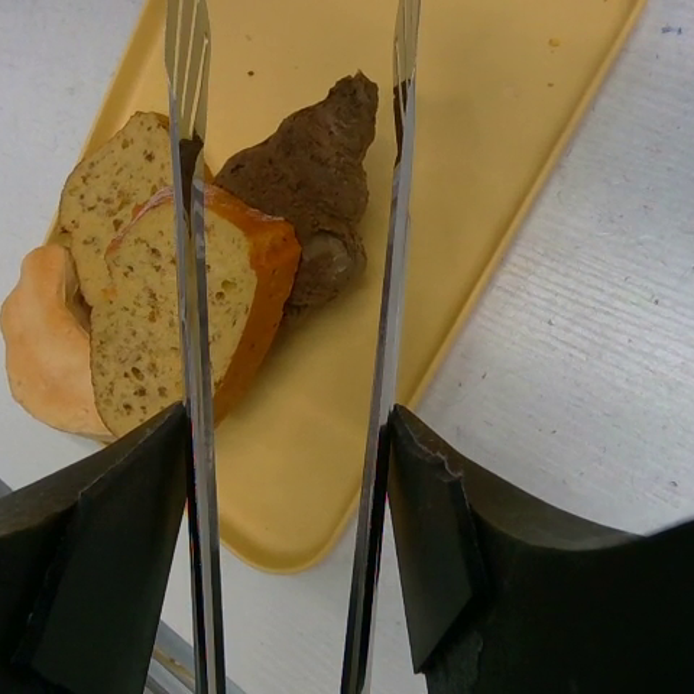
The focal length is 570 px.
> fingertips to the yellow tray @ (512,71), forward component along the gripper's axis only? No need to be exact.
About 0.16 m
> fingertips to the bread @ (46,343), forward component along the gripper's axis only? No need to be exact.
About 0.09 m
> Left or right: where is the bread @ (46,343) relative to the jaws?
Left
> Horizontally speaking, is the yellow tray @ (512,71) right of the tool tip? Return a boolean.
True
